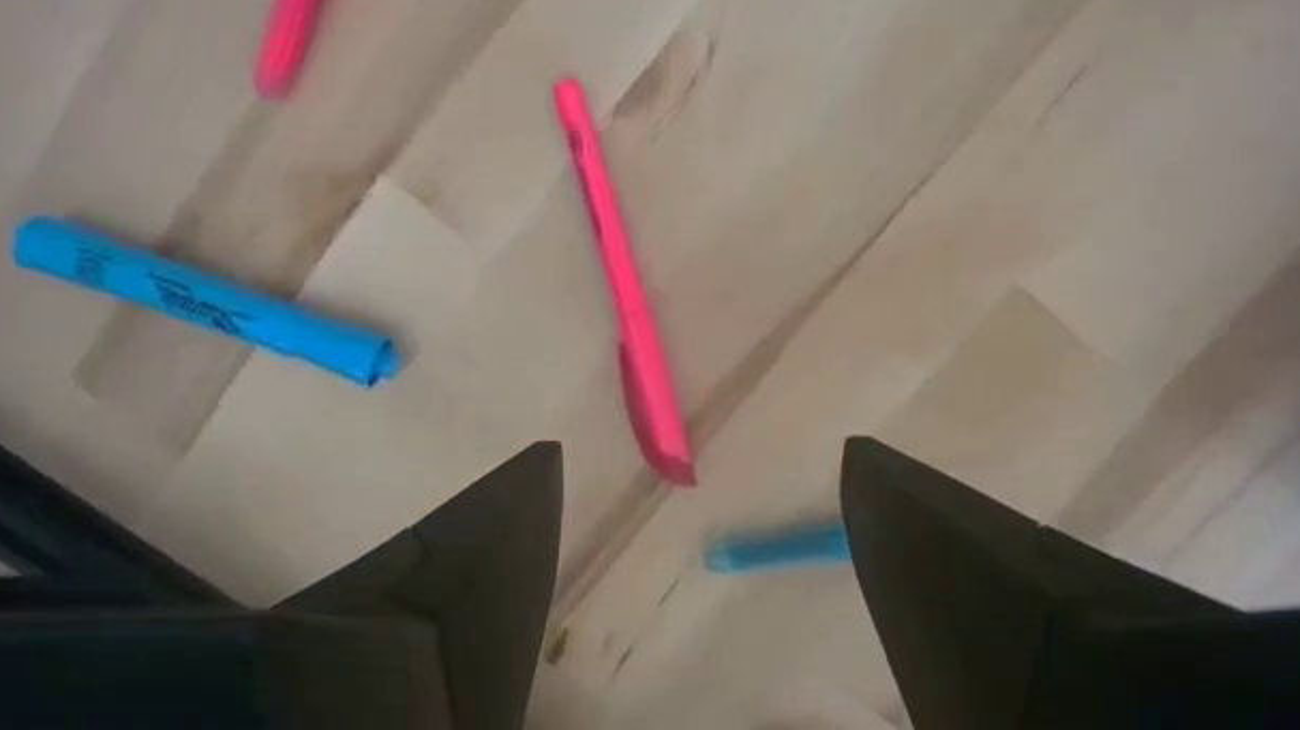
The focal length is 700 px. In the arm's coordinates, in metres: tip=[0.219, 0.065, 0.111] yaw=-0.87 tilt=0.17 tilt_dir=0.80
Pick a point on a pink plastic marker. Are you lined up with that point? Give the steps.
Pink plastic marker: at (650, 394)
Where the gripper would land: (678, 333)
Gap right in the image ≈ -0.010 m
Gap up in the image ≈ -0.019 m
Image right, in the arm's axes = (cos(yaw), sin(yaw)) = (cos(-0.87), sin(-0.87)) = (0.645, -0.764)
Image up, in the arm's axes = (-sin(yaw), cos(yaw)) = (0.764, 0.645)
Move = gap right × image right + gap up × image up = -0.010 × (0.645, -0.764) + (-0.019) × (0.764, 0.645) = (-0.021, -0.005) m
Goal = tip + move = (0.219, 0.065) + (-0.021, -0.005) = (0.198, 0.060) m
Length of the move = √((-0.021)² + (-0.005)²) = 0.022 m
Lined up (within 0.02 m)? 0.022 ≥ 0.02, so no
